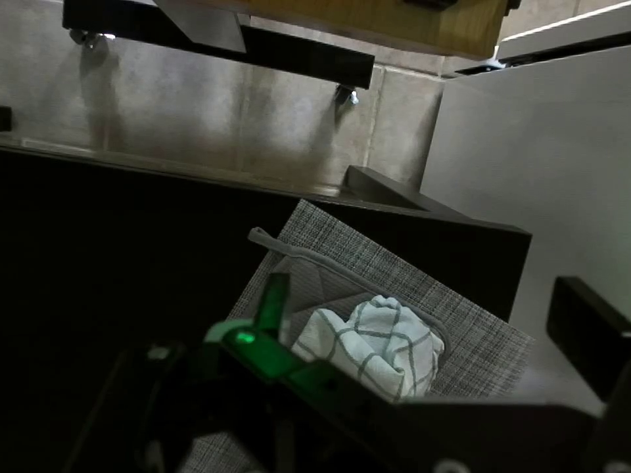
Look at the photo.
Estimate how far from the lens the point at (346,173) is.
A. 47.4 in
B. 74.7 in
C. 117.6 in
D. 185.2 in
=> A
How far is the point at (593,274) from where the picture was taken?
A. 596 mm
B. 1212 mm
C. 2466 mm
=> A
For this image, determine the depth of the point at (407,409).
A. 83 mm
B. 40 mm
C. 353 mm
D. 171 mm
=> A
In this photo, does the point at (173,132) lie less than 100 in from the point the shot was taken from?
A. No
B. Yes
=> B
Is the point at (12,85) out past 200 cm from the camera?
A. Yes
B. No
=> B
